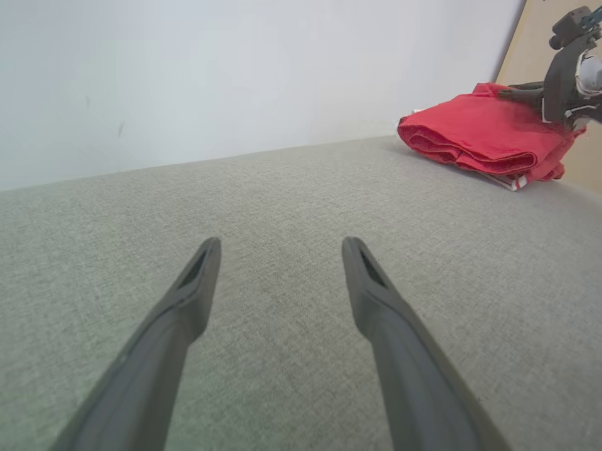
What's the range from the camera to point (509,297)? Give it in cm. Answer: Approximately 23.4 centimetres.
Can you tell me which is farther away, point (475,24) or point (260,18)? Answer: Point (475,24).
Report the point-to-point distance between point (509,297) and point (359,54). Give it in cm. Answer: Approximately 50.1 centimetres.
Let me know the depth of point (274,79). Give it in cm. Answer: Approximately 48.1 centimetres.
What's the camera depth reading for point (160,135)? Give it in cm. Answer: Approximately 40.5 centimetres.
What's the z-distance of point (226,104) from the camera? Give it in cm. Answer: Approximately 44.8 centimetres.
